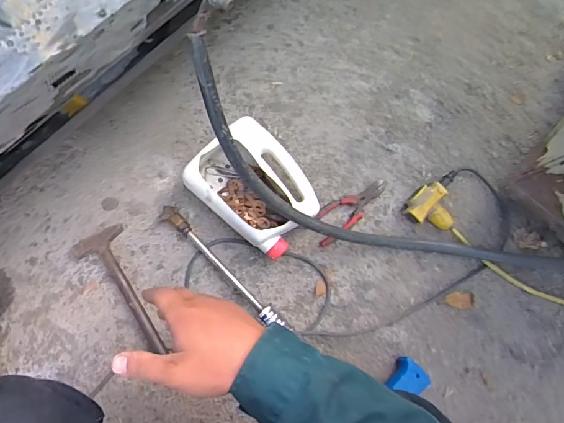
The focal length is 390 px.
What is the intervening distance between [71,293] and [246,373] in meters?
0.519

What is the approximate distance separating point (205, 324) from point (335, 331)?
1.388 feet

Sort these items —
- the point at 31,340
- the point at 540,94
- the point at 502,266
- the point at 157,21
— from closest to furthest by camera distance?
the point at 157,21
the point at 31,340
the point at 502,266
the point at 540,94

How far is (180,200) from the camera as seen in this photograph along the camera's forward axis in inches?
29.65

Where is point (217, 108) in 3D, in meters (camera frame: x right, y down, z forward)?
(-0.086, -0.137, 0.513)

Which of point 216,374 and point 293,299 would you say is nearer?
point 216,374

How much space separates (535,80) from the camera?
886 millimetres

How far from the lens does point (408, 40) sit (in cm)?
89.3

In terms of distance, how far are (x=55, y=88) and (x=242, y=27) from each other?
0.563 metres

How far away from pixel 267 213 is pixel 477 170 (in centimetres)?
44.0

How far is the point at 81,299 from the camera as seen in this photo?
0.694 metres

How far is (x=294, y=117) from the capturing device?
2.680 ft

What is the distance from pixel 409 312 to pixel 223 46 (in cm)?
65.4

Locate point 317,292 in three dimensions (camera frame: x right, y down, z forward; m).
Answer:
(0.066, 0.152, 0.743)

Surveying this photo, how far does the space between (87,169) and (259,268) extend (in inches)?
15.43

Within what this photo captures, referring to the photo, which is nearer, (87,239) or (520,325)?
(87,239)

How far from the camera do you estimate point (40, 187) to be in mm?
722

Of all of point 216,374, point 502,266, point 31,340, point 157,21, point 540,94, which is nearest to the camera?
point 216,374

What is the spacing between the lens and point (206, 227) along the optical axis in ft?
2.438

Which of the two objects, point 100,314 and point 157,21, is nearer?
point 157,21

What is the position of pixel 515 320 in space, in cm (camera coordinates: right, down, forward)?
(43.7, 20.6, 77.1)

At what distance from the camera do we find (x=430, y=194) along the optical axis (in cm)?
76.3

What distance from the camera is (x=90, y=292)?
698mm
